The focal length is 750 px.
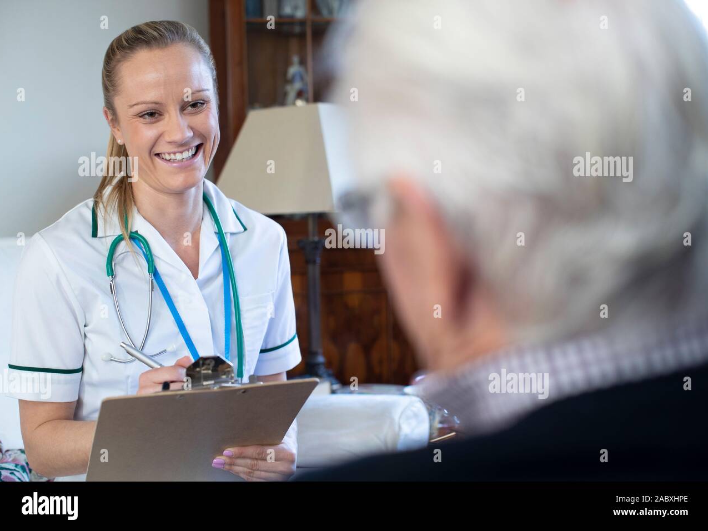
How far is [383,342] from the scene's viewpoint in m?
2.56

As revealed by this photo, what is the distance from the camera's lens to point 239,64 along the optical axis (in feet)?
7.87

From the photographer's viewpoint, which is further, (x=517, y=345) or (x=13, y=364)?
(x=13, y=364)

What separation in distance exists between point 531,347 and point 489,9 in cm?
18

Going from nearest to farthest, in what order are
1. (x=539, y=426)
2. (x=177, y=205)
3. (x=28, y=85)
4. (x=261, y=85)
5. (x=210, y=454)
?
1. (x=539, y=426)
2. (x=210, y=454)
3. (x=177, y=205)
4. (x=28, y=85)
5. (x=261, y=85)

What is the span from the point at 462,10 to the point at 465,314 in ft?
0.53

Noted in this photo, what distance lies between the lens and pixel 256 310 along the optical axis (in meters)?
1.06

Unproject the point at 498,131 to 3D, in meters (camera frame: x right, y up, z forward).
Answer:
(0.07, 0.07, 0.38)

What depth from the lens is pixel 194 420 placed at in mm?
788

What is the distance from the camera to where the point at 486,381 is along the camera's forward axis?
42 cm

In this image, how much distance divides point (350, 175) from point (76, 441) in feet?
2.09

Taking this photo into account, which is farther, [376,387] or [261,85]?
[261,85]

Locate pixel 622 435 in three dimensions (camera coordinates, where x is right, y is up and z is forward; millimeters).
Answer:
(141, -89, 396)

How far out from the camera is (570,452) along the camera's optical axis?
398mm

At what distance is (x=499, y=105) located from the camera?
381 millimetres

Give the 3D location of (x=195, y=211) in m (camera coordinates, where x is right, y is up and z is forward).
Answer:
(-0.22, 0.08, 1.07)

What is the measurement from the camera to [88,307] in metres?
0.96

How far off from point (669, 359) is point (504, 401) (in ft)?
0.30

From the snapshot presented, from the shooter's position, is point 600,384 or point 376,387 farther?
point 376,387

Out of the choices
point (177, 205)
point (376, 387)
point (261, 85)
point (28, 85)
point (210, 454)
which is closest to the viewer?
point (210, 454)

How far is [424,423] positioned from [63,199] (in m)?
0.99

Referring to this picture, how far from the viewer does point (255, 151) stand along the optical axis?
1.89 metres

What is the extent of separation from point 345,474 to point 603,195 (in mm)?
198
